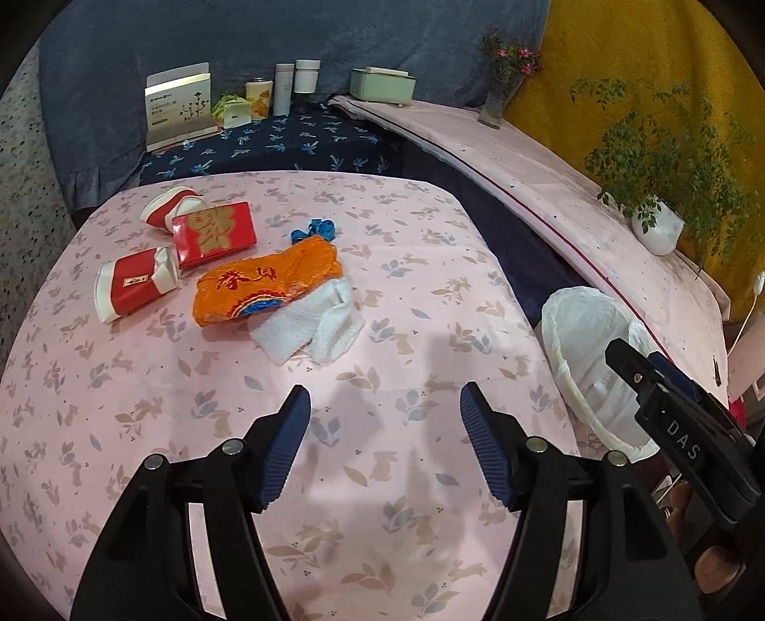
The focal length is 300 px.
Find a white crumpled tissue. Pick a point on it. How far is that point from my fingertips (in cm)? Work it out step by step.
Where the fingertips would meet: pixel (383, 387), depth ≈ 13.1 cm
White crumpled tissue: pixel (311, 325), depth ≈ 22.8 cm
Ahead = object depth - fingertip depth = 22.8 - 13.1 = 9.7 cm
Right of the fingertips ≈ -5.7 cm
Down from the fingertips ≈ -2.3 cm
Distance = √(ahead² + right² + down²) = √(9.7² + (-5.7)² + (-2.3)²) = 11.5 cm
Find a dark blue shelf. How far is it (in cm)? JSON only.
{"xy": [286, 143], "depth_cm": 61.3}
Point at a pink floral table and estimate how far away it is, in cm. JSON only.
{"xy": [382, 296], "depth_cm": 29.2}
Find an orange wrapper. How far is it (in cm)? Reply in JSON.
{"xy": [263, 283], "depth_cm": 22.4}
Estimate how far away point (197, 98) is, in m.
0.572
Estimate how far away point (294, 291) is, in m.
0.220
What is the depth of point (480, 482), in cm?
19.0
